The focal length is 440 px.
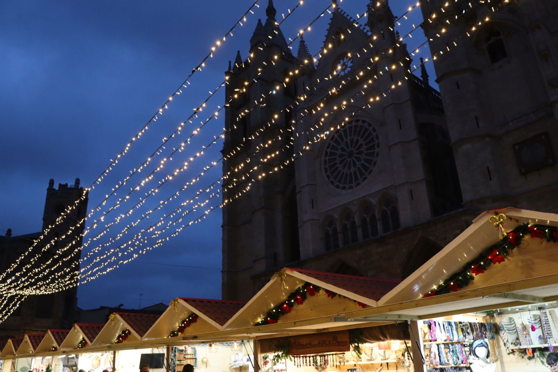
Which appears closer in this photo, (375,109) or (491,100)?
(491,100)

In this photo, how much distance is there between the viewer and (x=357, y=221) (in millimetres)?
19562

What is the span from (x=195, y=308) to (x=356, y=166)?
13293 millimetres

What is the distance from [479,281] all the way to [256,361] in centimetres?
501

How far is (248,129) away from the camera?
1095 inches

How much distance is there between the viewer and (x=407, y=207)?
55.7 ft

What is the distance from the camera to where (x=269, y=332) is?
7.61 m

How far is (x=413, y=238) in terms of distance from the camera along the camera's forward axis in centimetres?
1619

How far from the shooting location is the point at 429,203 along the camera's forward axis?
16594 millimetres

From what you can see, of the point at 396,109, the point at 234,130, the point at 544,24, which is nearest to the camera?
the point at 544,24

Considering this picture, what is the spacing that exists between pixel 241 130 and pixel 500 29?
16.6 meters

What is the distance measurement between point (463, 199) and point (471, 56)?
19.0 feet

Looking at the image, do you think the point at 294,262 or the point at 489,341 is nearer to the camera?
the point at 489,341

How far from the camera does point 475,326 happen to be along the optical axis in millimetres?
6883

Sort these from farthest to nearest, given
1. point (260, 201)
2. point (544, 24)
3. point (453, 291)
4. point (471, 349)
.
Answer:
point (260, 201)
point (544, 24)
point (471, 349)
point (453, 291)

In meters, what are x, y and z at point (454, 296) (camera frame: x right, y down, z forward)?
(1.93, 1.22, 4.87)

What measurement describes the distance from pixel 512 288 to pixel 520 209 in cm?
78

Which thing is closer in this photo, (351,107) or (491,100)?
(491,100)

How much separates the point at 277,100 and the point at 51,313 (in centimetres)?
2463

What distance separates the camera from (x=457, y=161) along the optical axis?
51.3 ft

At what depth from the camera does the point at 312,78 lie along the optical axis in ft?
79.3

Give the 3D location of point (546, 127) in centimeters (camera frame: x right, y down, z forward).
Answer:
(873, -192, 1446)

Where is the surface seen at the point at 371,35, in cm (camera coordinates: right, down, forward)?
(422, -687, 2014)
